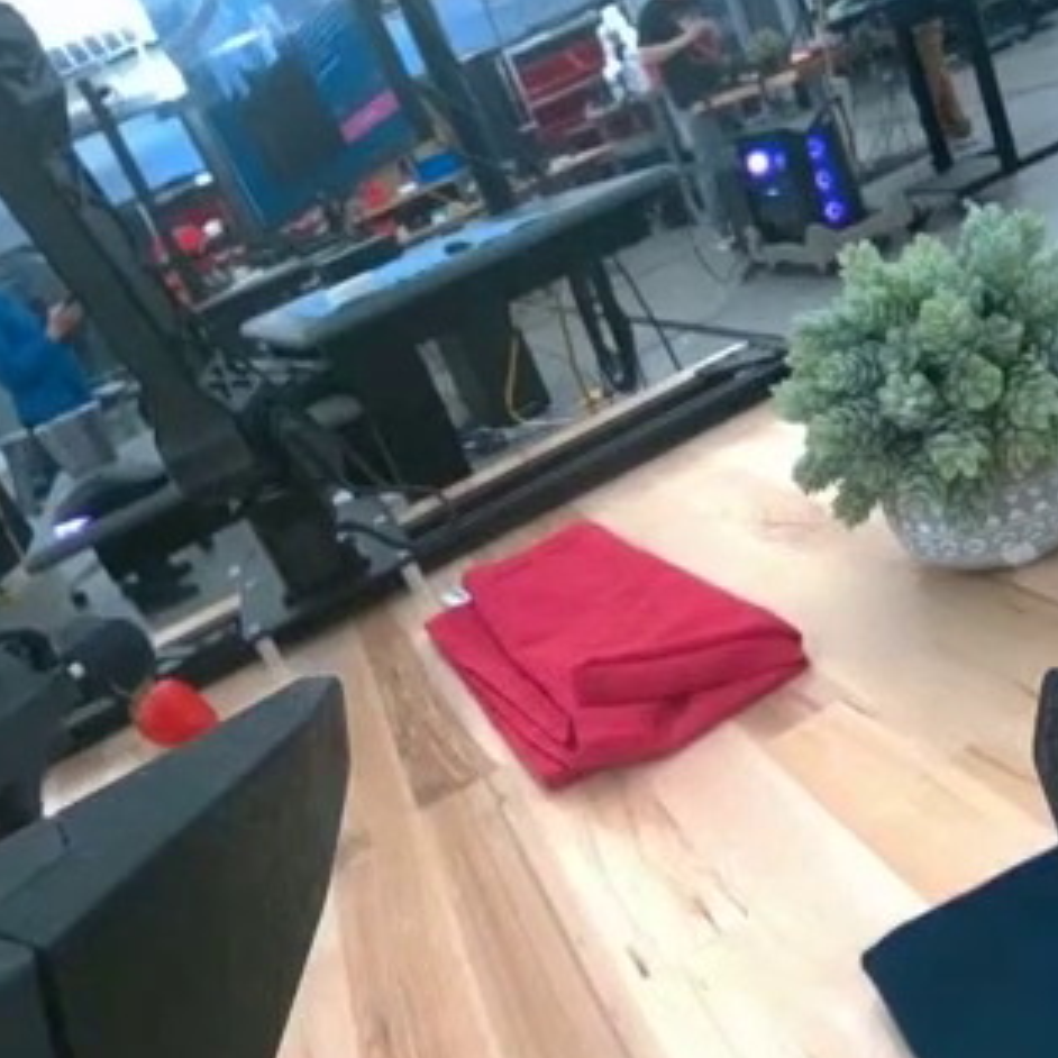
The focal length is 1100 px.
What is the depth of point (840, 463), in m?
0.45
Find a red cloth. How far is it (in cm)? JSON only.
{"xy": [665, 665], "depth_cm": 46.3}
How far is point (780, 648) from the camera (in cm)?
46.7
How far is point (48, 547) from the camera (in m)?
1.05
